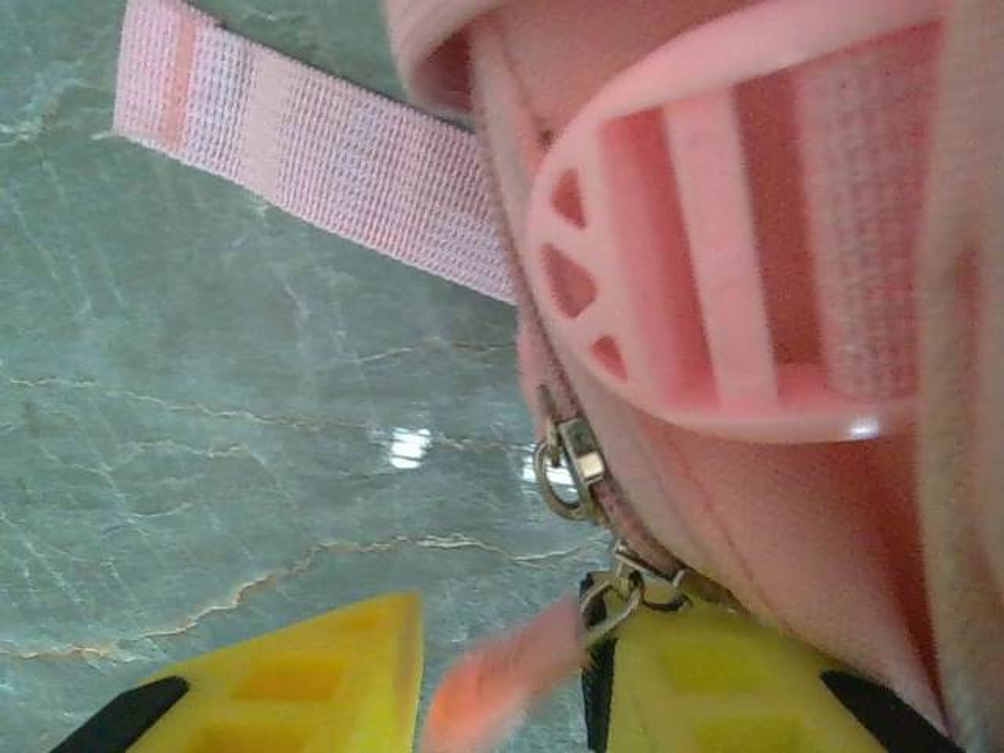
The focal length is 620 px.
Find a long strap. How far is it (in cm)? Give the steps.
Position in the image: (356, 163)
Edges: (119, 54), (490, 224)
Size in the image = sqrt((490 - 119)^2 + (224 - 54)^2) = 408 px
Real size ≈ 7.7 cm
Distance from the camera = focal length * real size / size in the image = 620 * 7.7 / 408 = 11.7 cm
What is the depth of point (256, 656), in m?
0.07
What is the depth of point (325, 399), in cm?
13.7
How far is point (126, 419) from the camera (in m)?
0.15
